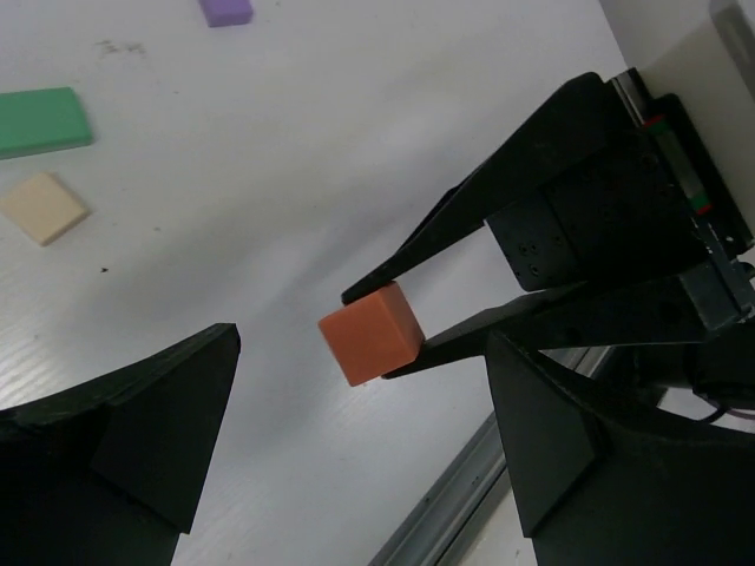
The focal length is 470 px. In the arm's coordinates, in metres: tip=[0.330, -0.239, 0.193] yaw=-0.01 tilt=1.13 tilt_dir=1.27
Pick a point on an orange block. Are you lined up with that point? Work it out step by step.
Orange block: pixel (373, 336)
Where the gripper would land if it went straight down: (224, 350)
Error right in the image ≈ 0.018 m
Error up in the image ≈ 0.003 m
Image right, in the arm's axes = (cos(yaw), sin(yaw)) = (cos(-0.01), sin(-0.01)) = (1.000, -0.010)
Image up, in the arm's axes = (-sin(yaw), cos(yaw)) = (0.010, 1.000)
Move = error right × image right + error up × image up = 0.018 × (1.000, -0.010) + 0.003 × (0.010, 1.000) = (0.018, 0.003) m
New position = tip + move = (0.330, -0.239) + (0.018, 0.003) = (0.348, -0.236) m
Length of the move = √(0.018² + 0.003²) = 0.018 m
Lined up (within 0.02 m)? 0.018 < 0.02, so yes
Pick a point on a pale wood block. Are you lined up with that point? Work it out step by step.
Pale wood block: pixel (40, 205)
Where the gripper would land if it went straight down: (224, 350)
Error right in the image ≈ -0.106 m
Error up in the image ≈ 0.073 m
Image right, in the arm's axes = (cos(yaw), sin(yaw)) = (cos(-0.01), sin(-0.01)) = (1.000, -0.010)
Image up, in the arm's axes = (-sin(yaw), cos(yaw)) = (0.010, 1.000)
Move = error right × image right + error up × image up = -0.106 × (1.000, -0.010) + 0.073 × (0.010, 1.000) = (-0.105, 0.074) m
New position = tip + move = (0.330, -0.239) + (-0.105, 0.074) = (0.225, -0.165) m
Length of the move = √((-0.105)² + 0.074²) = 0.128 m
Lined up (within 0.02 m)? 0.128 ≥ 0.02, so no
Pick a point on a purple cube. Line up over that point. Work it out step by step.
Purple cube: pixel (218, 17)
Where the gripper would land if it went straight down: (224, 350)
Error right in the image ≈ -0.024 m
Error up in the image ≈ 0.222 m
Image right, in the arm's axes = (cos(yaw), sin(yaw)) = (cos(-0.01), sin(-0.01)) = (1.000, -0.010)
Image up, in the arm's axes = (-sin(yaw), cos(yaw)) = (0.010, 1.000)
Move = error right × image right + error up × image up = -0.024 × (1.000, -0.010) + 0.222 × (0.010, 1.000) = (-0.022, 0.222) m
New position = tip + move = (0.330, -0.239) + (-0.022, 0.222) = (0.308, -0.017) m
Length of the move = √((-0.022)² + 0.222²) = 0.223 m
Lined up already (within 0.02 m)? 0.223 ≥ 0.02, so no
